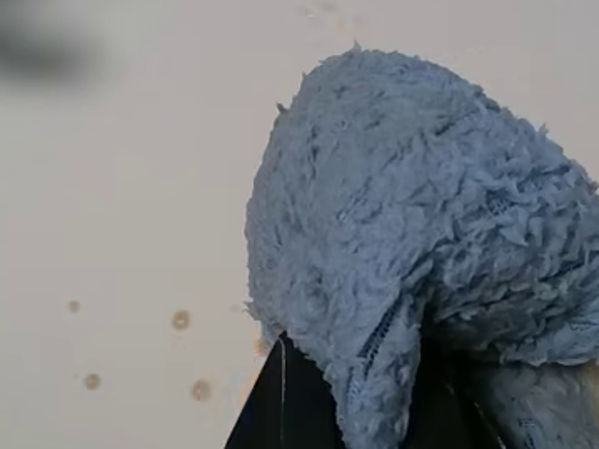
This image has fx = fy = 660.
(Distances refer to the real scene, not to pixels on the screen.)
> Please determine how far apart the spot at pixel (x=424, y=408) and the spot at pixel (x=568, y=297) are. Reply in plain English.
The distance is about 28 millimeters.
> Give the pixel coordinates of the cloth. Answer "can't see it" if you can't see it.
(x=441, y=262)
